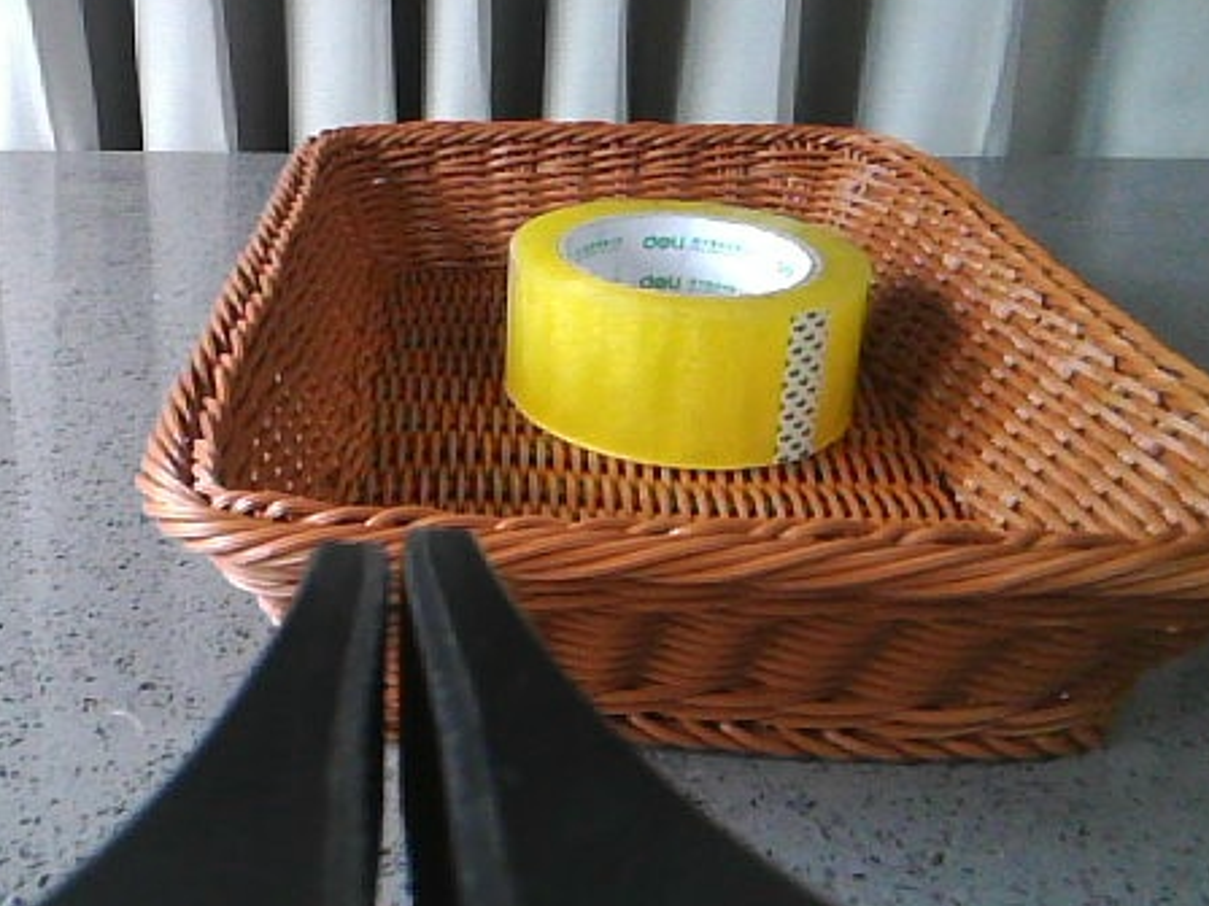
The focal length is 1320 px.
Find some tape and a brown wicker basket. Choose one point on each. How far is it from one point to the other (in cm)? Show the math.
Tape: at (681, 333), depth ≈ 37.0 cm
Brown wicker basket: at (1048, 505), depth ≈ 33.7 cm
Offset across the image ≈ 9.6 cm
Depth offset = 37.0 − 33.7 = 3.3 cm
Total distance = √(offset across the image² + depth offset²) = √(9.6² + 3.3²) = 10.2 cm
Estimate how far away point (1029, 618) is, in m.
0.253
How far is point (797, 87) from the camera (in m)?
0.782
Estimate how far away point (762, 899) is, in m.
0.064
